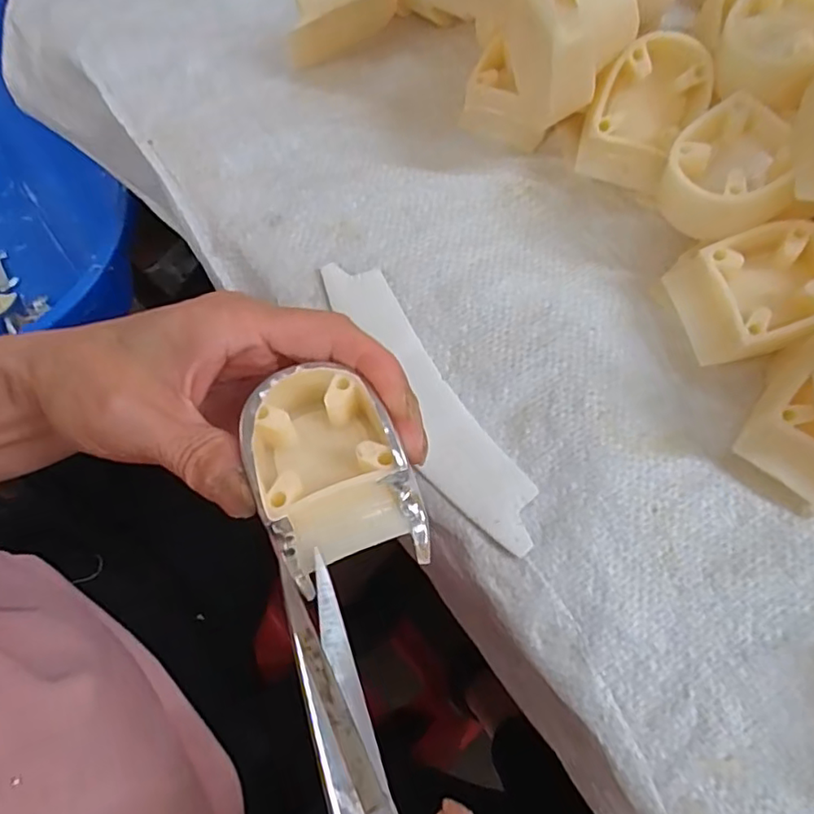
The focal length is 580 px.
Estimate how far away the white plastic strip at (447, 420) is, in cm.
26.0
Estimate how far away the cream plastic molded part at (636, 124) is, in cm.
27.4
